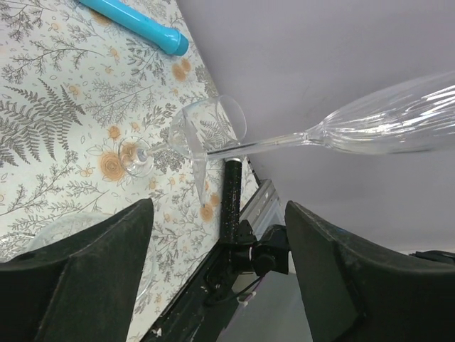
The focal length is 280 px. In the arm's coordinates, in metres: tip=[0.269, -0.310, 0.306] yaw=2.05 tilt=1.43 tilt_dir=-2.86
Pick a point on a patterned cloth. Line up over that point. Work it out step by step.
Patterned cloth: at (86, 85)
Spot straight below the gripper: (16, 256)
Gap right in the picture ≈ 0.016 m
Gap up in the picture ≈ 0.253 m
Picture right, in the arm's axes = (cos(yaw), sin(yaw)) = (cos(2.05), sin(2.05)) = (-0.461, 0.887)
Picture up, in the arm's axes = (-sin(yaw), cos(yaw)) = (-0.887, -0.461)
Move = gap right × picture right + gap up × picture up = 0.016 × (-0.461, 0.887) + 0.253 × (-0.887, -0.461) = (-0.232, -0.102) m
New position = tip + move = (0.269, -0.310) + (-0.232, -0.102) = (0.037, -0.412) m
Length of the move = √((-0.232)² + (-0.102)²) = 0.253 m
Lined up to begin with (within 0.02 m)? 0.253 ≥ 0.02, so no
